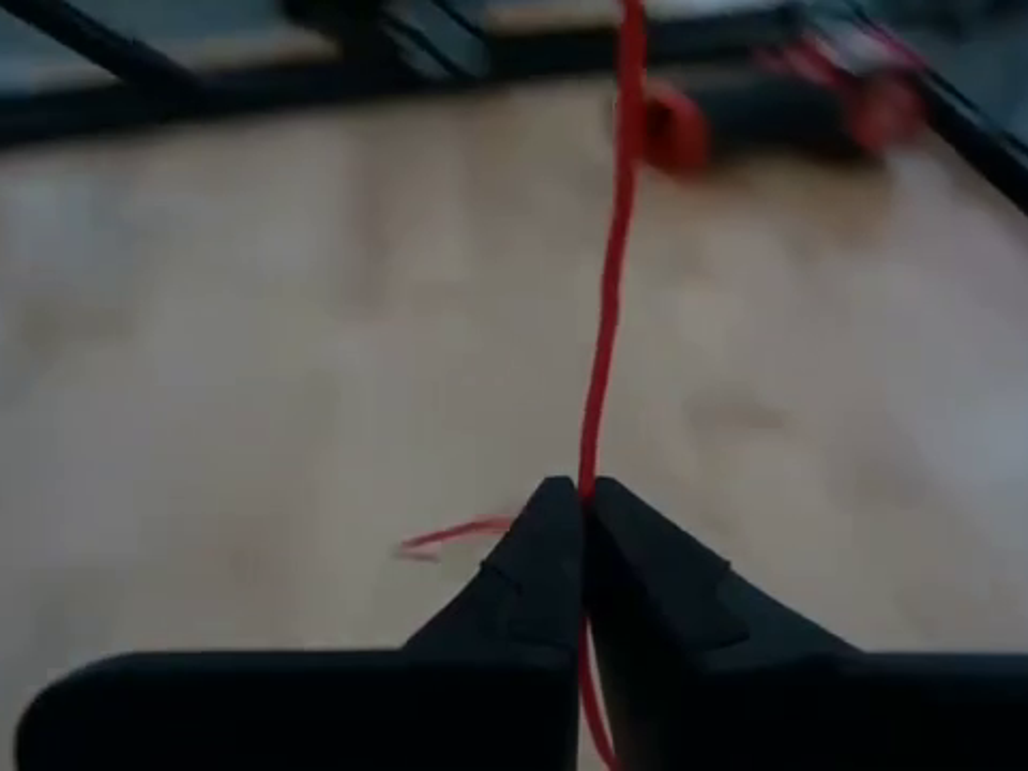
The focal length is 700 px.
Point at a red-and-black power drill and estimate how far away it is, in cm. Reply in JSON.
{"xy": [825, 103], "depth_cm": 38.7}
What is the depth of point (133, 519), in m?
0.28
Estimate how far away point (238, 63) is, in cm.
56.0
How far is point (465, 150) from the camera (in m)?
0.46
